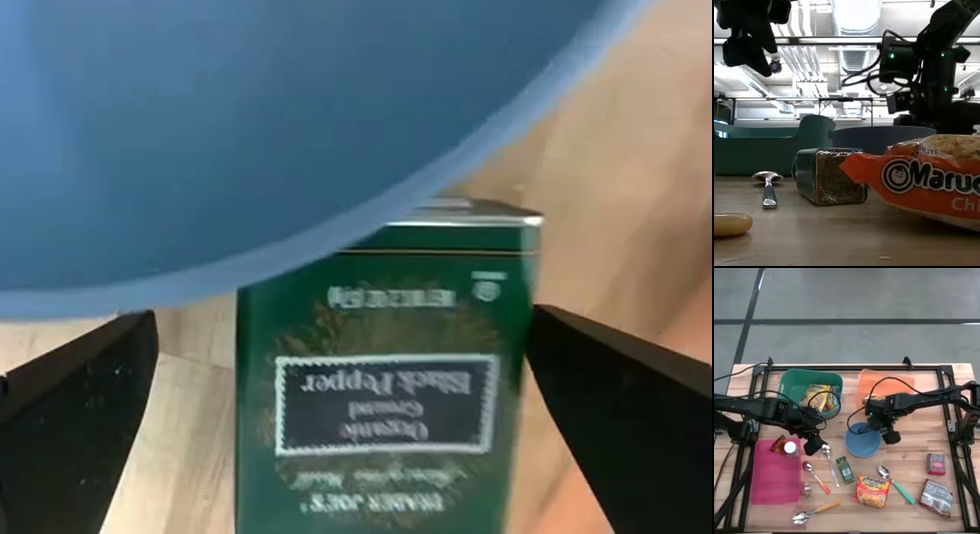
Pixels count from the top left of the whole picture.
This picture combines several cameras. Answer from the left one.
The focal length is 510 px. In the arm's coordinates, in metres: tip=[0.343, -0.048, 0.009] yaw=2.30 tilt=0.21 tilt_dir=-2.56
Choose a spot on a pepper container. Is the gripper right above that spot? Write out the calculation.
Pepper container: at (387, 379)
Spot straight below the gripper: (355, 335)
Offset right in the picture ≈ 0.006 m
Offset up in the picture ≈ -0.007 m
Picture right, in the arm's axes = (cos(yaw), sin(yaw)) = (cos(2.30), sin(2.30)) = (-0.666, 0.746)
Picture up, in the arm's axes = (-sin(yaw), cos(yaw)) = (-0.746, -0.666)
Move = offset right × picture right + offset up × picture up = 0.006 × (-0.666, 0.746) + (-0.007) × (-0.746, -0.666) = (0.001, 0.009) m
New position = tip + move = (0.343, -0.048) + (0.001, 0.009) = (0.344, -0.039) m
Distance to move = √(0.001² + 0.009²) = 0.009 m
Lined up (within 0.02 m)? 0.009 < 0.02, so yes
